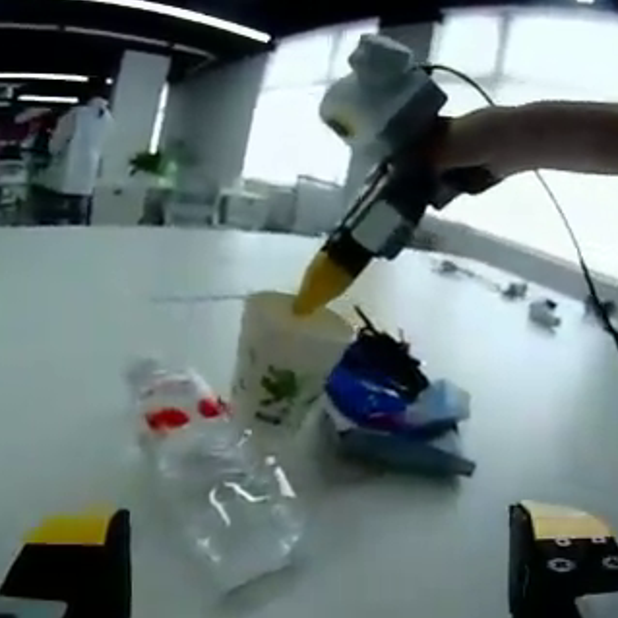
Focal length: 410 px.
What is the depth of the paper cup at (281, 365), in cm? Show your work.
Real span ≈ 5.8 cm
Endpoints: (238, 348), (325, 382)
Span in pixels = √((325 − 238)² + (382 − 348)²) = 93 px
Distance = focal length × real span / span in pixels = 410 × 5.8 / 93 = 25.6 cm
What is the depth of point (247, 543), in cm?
17.3
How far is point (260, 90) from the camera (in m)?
4.094
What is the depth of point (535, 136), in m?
0.209
